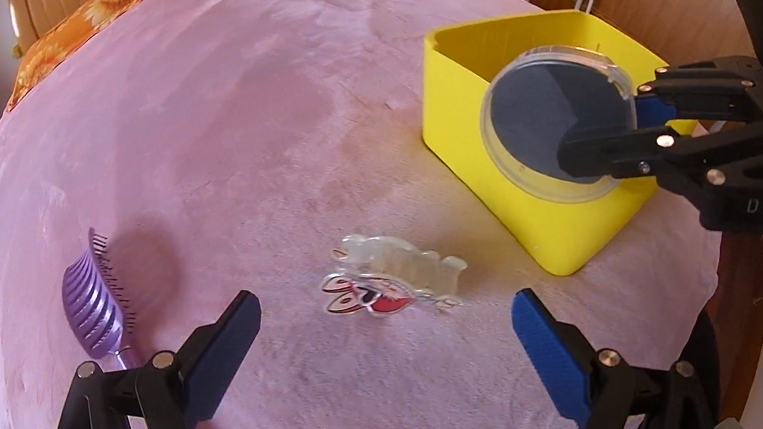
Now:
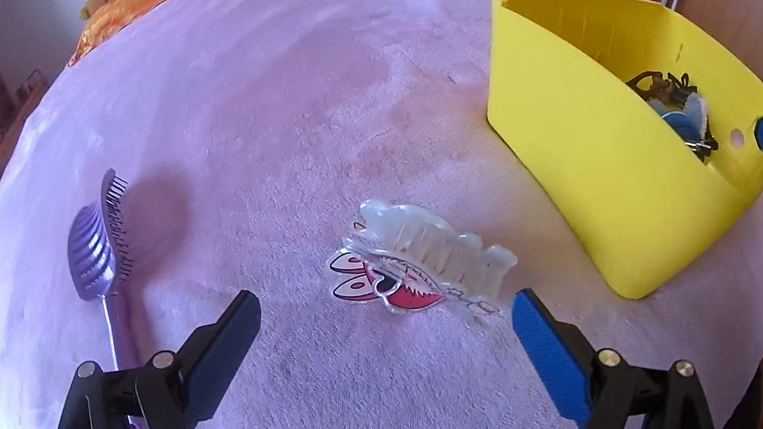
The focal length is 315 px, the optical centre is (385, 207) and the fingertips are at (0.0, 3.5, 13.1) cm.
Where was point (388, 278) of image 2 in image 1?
[371, 292]
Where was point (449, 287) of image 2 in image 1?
[421, 293]
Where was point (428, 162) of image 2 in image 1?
[380, 189]
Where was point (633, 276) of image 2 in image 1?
[563, 258]
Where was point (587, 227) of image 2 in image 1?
[519, 224]
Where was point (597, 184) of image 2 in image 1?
[522, 191]
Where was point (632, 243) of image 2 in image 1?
[559, 231]
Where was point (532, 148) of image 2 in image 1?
[465, 164]
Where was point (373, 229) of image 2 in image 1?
[353, 256]
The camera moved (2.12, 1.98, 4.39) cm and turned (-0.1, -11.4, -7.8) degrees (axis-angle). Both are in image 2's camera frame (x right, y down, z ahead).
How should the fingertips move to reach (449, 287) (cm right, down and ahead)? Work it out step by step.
Match in image 1: (421, 293)
Lens distortion: too large to triangulate
Depth by eye ≈ 13.6 cm
Right of the camera ≈ 2.9 cm
Down from the camera ≈ 3.6 cm
From the fingertips = (right, down, depth) - fingertips = (2.9, 3.6, 13.6) - (0.0, 3.5, 13.1) = (2.9, 0.1, 0.5) cm
Would closing now pinch that exact spot? maybe
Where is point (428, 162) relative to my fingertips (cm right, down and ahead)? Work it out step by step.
Match in image 1: (380, 189)
Lens distortion: small
Corrected for the turn = (380, 189) rotated by (0.1, 11.4, 7.8) degrees = (446, 192)
Disparity in y = 192 - 162 = 30 px
Pixels from centre = 192 - 207 = -15 px
Depth = (focal length · move down - pixels from centre · move ahead) / disparity = (315 · 1.98 - (-15) · 4.39) / 30 = (623.7 - (-65.85)) / 30 = 689.55 / 30 = 23.0 cm
Right of the camera = (x - centre x) · depth / focal length = (428 - 385) · 23.0 / 315 = 3.1 cm
Down from the camera = (y - centre y) · depth / focal length = (162 - 207) · 23.0 / 315 = -3.3 cm
From the fingertips = (right, down, depth) - fingertips = (3.1, -3.3, 23.0) - (0.0, 3.5, 13.1) = (3.1, -6.8, 9.9) cm
Would closing now pinch that exact spot? no
